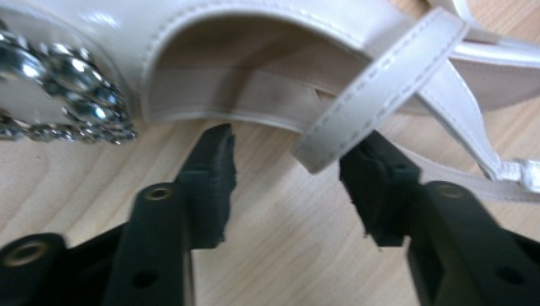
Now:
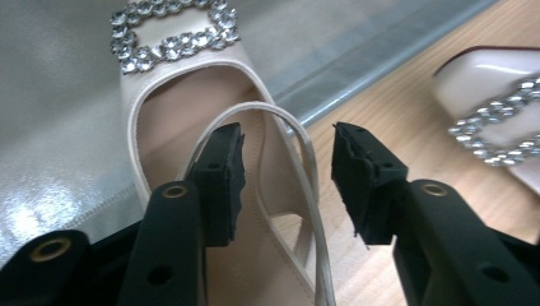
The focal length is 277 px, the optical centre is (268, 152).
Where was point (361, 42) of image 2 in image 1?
out of view
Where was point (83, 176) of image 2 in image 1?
out of view
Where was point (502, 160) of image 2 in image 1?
out of view
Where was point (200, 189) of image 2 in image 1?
on the gripper
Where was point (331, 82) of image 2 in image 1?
out of view
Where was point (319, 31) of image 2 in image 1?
out of view
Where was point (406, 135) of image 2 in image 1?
out of view
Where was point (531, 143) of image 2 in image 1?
out of view
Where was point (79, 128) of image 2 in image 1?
out of view
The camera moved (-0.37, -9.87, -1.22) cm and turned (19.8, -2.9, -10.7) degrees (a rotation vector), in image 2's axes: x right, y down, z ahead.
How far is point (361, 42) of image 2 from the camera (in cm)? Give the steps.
Match in image 1: out of view, so can't triangulate
Estimated depth ~ 20.0 cm
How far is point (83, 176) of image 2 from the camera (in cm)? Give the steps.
Match in image 1: out of view, so can't triangulate
Estimated depth ~ 15.7 cm
